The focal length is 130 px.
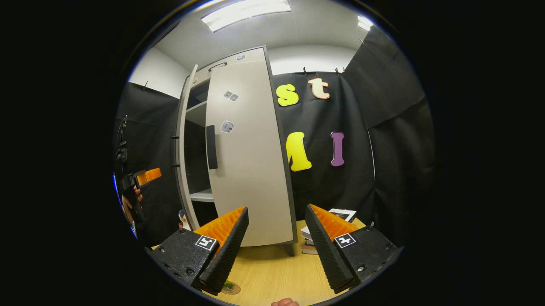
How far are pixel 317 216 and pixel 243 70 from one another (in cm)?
55.1

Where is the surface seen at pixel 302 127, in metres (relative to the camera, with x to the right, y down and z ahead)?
(0.195, -0.269, 0.818)

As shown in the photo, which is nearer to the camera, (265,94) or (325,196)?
(265,94)

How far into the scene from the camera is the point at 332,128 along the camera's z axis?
80.1cm

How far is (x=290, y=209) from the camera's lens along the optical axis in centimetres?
34.3

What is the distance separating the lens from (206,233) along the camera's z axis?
81 mm

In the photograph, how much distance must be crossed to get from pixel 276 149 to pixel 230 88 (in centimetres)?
29.5

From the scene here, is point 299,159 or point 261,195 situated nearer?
point 261,195

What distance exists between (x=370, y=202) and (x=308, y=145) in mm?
787

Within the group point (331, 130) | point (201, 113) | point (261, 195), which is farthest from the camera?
point (331, 130)

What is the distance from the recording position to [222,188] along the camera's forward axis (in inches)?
13.36

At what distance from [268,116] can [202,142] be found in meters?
0.60

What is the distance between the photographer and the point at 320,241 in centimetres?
8.5

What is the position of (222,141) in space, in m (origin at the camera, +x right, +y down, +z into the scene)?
(-0.144, -0.071, 0.344)

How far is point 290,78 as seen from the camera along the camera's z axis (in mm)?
812

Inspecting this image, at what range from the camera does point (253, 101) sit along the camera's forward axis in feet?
1.15

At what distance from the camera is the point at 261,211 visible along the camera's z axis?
339 mm
